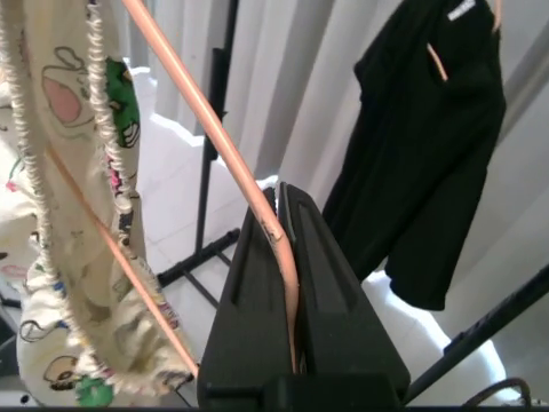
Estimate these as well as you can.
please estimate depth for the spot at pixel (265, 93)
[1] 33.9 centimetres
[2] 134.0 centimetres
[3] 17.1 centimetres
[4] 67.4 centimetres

2

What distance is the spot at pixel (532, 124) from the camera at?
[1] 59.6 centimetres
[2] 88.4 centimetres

2

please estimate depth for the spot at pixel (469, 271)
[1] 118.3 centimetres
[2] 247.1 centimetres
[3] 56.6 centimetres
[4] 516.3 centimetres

1

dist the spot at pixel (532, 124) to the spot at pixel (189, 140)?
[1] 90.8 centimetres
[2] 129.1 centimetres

2

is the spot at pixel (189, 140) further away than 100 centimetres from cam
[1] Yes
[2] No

1

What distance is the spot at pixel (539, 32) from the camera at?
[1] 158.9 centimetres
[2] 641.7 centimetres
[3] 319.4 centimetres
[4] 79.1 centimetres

4

